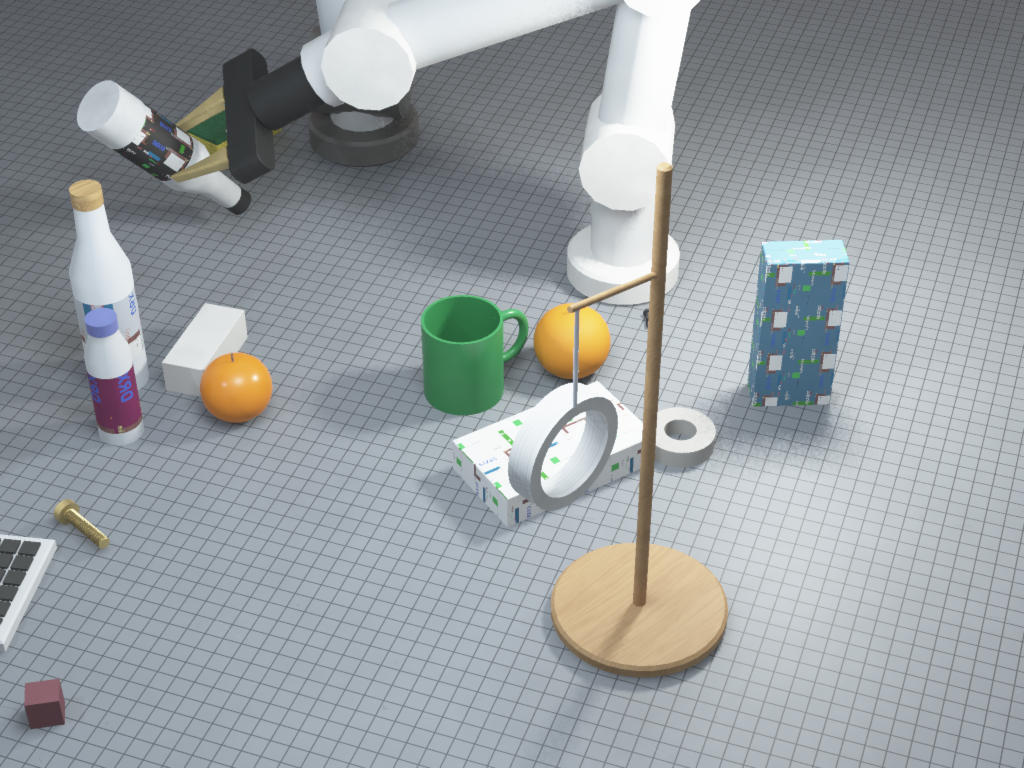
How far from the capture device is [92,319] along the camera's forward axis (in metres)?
1.673

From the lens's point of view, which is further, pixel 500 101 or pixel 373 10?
pixel 500 101

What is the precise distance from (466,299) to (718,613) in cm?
43.6

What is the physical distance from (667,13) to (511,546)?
53.4 centimetres

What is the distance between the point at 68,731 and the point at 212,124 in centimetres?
91.5

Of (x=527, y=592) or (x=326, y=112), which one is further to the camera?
(x=326, y=112)

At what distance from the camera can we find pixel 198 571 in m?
1.610

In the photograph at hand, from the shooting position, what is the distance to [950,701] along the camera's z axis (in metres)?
1.487

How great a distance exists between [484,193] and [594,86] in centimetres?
29.0

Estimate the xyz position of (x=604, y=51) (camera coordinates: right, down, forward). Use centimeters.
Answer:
(12.4, -44.4, 237.1)

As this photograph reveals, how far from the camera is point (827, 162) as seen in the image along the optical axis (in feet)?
7.057

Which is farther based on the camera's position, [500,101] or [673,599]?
[500,101]

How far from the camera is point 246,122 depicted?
1873 mm

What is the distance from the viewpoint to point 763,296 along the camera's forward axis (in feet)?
5.602

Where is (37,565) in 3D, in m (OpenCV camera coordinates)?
(-0.427, 0.163, 1.597)

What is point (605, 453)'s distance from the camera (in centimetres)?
139.9

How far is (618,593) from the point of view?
5.141 ft
